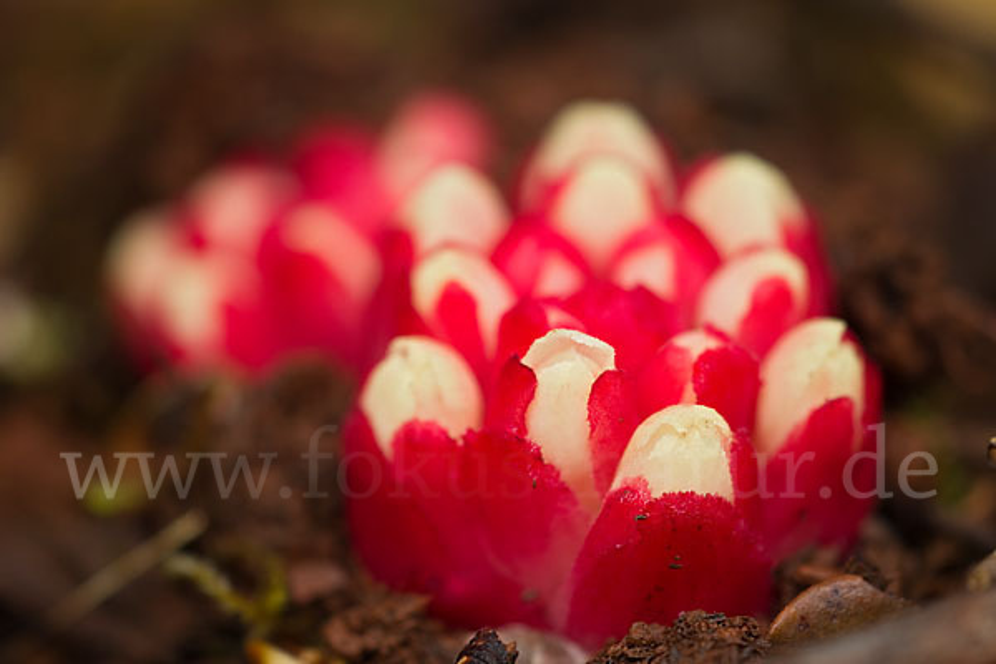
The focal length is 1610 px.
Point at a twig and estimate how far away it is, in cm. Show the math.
Pixel: (125, 570)
Edge pixels: (48, 623), (203, 515)
Size in the image = sqrt((203 - 48)^2 + (623 - 515)^2) = 189 px
Physical size: about 1.5 cm
Distance from the camera = focal length * physical size / size in the image = 1610 * 1.5 / 189 = 12.8 cm
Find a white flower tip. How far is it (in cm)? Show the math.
Pixel: (566, 402)
Edge pixels: (565, 329), (583, 503)
Size in the image = sqrt((583 - 565)^2 + (503 - 329)^2) = 175 px
Physical size: about 1.1 cm
Distance from the camera = focal length * physical size / size in the image = 1610 * 1.1 / 175 = 10.1 cm
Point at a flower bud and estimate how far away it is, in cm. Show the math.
Pixel: (669, 530)
Edge pixels: (595, 643), (722, 419)
Size in the image = sqrt((722 - 595)^2 + (643 - 419)^2) = 257 px
Physical size: about 1.6 cm
Distance from the camera = focal length * physical size / size in the image = 1610 * 1.6 / 257 = 10.0 cm
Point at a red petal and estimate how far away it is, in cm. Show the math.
Pixel: (424, 525)
Edge pixels: (354, 420), (490, 623)
Size in the image = sqrt((490 - 354)^2 + (623 - 420)^2) = 244 px
Physical size: about 1.6 cm
Distance from the camera = focal length * physical size / size in the image = 1610 * 1.6 / 244 = 10.6 cm
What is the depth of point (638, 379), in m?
0.11
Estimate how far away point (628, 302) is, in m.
0.11
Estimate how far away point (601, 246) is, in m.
0.12
